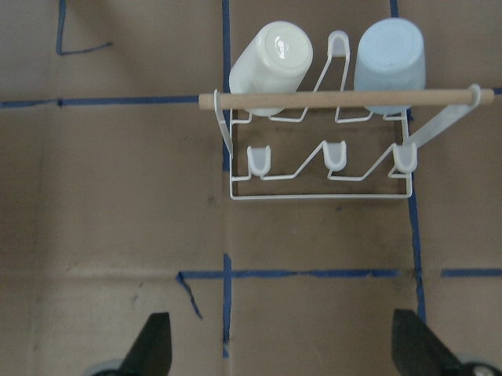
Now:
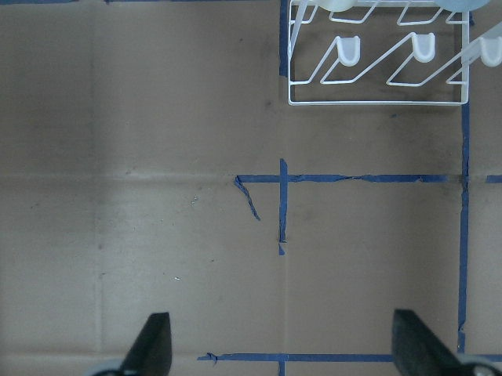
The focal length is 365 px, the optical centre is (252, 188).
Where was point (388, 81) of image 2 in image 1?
[329, 176]
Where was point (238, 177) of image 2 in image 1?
[180, 273]
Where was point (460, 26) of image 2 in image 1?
[400, 121]
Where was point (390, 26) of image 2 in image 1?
[329, 123]
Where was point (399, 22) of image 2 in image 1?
[337, 119]
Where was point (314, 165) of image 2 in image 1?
[258, 260]
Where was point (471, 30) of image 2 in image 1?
[410, 126]
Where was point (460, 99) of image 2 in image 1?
[405, 192]
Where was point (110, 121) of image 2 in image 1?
[54, 217]
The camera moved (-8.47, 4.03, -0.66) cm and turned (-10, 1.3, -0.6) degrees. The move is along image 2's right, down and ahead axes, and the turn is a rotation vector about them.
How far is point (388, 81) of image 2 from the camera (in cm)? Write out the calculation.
In image 1: (329, 176)
Lens distortion: small
With the camera's turn undone = (329, 176) rotated by (10, -1.3, 0.6) degrees = (322, 112)
Parallax in x = 322 − 388 = -66 px
Pixels from centre = 322 − 252 = 70 px
Depth = (focal length × move right − pixels from centre × move ahead) ÷ parallax = (365 × (-8.47) − 70 × (-0.66)) ÷ (-66) = (-3091.55 − (-46.2)) ÷ (-66) = -3045.35 ÷ (-66) = 46.1 cm
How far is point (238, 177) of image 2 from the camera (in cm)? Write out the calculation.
In image 1: (180, 273)
Lens distortion: small
With the camera's turn undone = (180, 273) rotated by (10, -1.3, 0.6) degrees = (173, 207)
Parallax in x = 173 − 238 = -65 px
Pixels from centre = 173 − 252 = -79 px
Depth = (focal length × move right − pixels from centre × move ahead) ÷ parallax = (365 × (-8.47) − (-79) × (-0.66)) ÷ (-65) = (-3091.55 − 52.14) ÷ (-65) = -3143.69 ÷ (-65) = 48.4 cm
